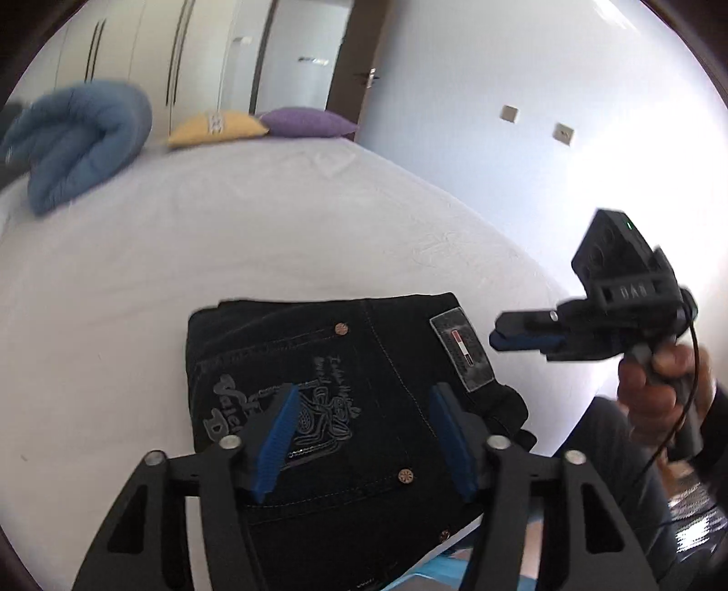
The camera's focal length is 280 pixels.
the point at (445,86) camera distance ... 159.0 centimetres.
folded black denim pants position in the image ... (337,364)
